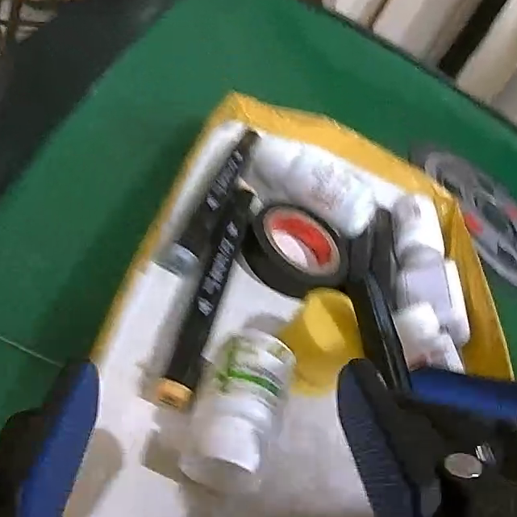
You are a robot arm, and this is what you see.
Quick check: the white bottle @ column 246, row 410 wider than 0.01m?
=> yes
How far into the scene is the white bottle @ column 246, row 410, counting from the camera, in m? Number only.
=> 0.162
